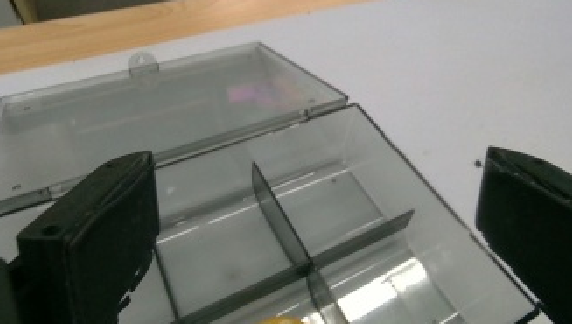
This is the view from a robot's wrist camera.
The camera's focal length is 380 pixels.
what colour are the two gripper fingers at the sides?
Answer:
the gripper fingers are black.
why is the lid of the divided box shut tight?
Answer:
it isn't shut, the lid is hinged wide open.
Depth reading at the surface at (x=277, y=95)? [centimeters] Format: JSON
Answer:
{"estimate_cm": 25.3}
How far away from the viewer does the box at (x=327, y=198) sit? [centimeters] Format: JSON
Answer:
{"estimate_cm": 21.7}
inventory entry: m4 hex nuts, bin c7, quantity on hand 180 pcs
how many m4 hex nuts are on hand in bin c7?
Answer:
180 pcs
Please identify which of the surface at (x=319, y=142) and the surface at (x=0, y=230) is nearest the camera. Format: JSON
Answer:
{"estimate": "surface at (x=0, y=230)"}
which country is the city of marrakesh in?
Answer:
morocco
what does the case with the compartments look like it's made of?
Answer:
see-through plastic
